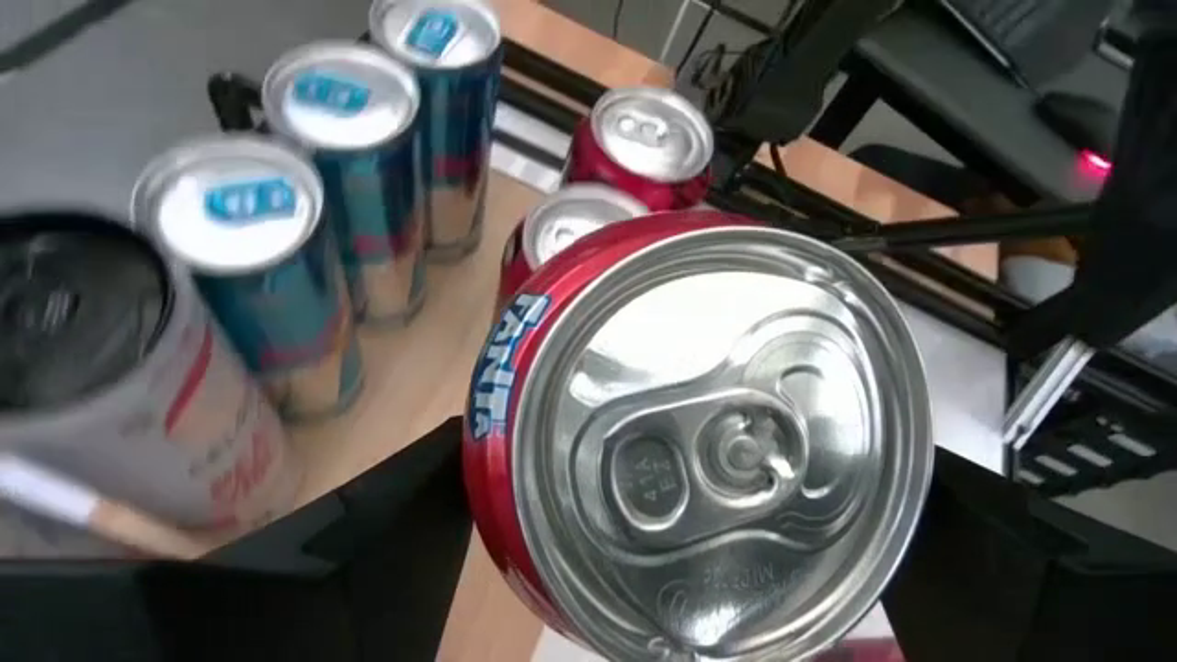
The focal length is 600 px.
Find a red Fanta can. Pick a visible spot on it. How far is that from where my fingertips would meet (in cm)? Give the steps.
Where the fingertips would meet: at (649, 440), depth ≈ 11.0 cm
Red Fanta can: at (718, 423), depth ≈ 7.1 cm
Ahead = object depth − fingertip depth = 7.1 − 11.0 = -3.9 cm
Right of the fingertips ≈ 0.5 cm
Down from the fingertips ≈ -0.9 cm
Straight-line distance = √(ahead² + right² + down²) = √((-3.9)² + 0.5² + (-0.9)²) = 4.0 cm
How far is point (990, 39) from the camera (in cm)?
75.7
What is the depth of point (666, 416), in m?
0.071
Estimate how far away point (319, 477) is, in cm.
26.9
